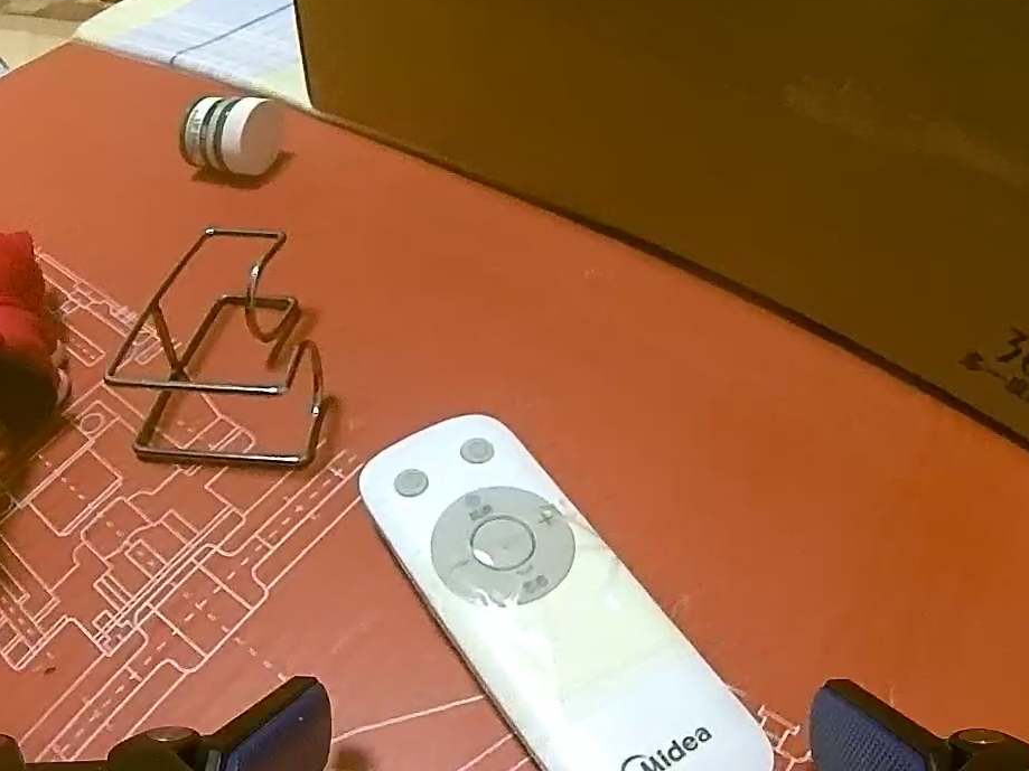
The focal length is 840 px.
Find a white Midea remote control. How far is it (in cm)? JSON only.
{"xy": [649, 748], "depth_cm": 15.6}
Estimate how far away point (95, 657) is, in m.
0.17
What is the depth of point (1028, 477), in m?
0.22
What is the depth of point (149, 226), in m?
0.28
